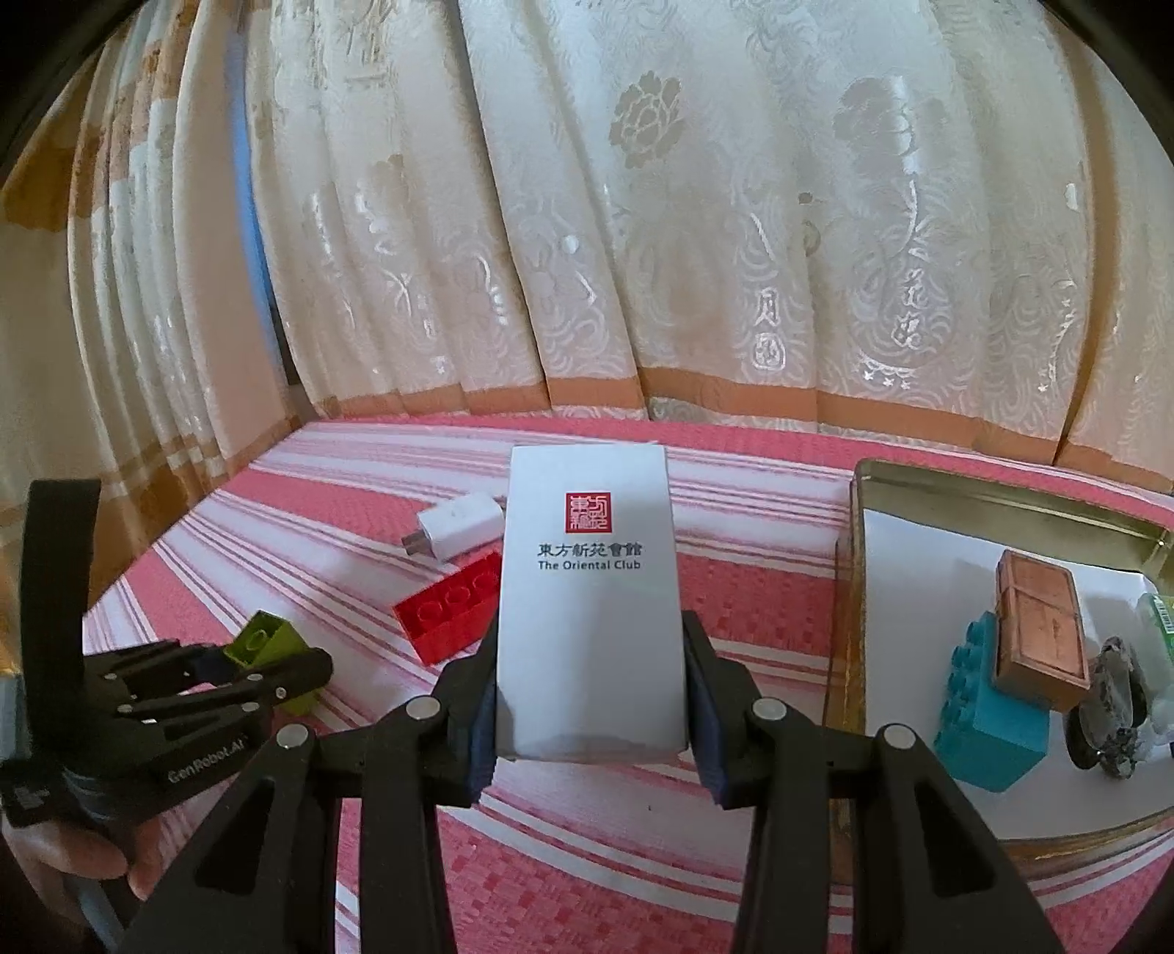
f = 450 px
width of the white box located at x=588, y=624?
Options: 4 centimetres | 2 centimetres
4 centimetres

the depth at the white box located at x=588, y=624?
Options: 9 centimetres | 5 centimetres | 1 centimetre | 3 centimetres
9 centimetres

